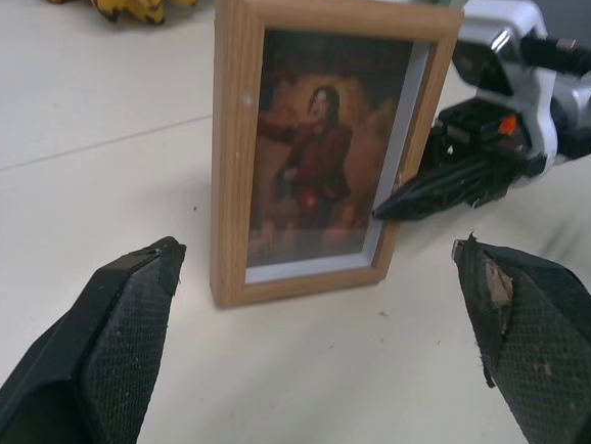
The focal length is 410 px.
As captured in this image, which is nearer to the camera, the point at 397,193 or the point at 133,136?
the point at 397,193

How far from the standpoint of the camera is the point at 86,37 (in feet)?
1.299

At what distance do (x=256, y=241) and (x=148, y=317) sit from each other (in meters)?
0.141

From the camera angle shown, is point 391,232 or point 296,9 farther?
point 391,232

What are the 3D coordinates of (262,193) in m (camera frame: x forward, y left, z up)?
(0.204, 0.017, 0.014)

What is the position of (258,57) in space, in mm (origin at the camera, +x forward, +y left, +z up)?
(159, 15, 65)

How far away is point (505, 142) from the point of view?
9.24 inches

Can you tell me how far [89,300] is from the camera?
68mm

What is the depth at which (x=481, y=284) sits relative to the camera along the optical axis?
0.090 meters

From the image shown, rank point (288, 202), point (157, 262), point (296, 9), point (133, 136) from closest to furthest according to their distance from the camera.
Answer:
point (157, 262)
point (296, 9)
point (288, 202)
point (133, 136)

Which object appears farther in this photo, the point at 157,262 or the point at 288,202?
the point at 288,202

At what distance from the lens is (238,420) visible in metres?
0.193

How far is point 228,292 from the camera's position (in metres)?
0.226

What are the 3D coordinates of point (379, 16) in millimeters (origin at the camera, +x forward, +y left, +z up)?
(171, -36, 88)

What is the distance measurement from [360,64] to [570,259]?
256mm

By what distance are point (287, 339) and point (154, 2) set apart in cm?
39.4

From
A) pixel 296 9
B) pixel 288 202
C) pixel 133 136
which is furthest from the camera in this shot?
pixel 133 136

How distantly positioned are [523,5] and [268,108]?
147 mm

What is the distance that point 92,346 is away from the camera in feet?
0.199

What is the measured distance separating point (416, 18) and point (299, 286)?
152mm

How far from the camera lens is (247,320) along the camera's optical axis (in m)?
0.227

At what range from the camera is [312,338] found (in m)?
0.230
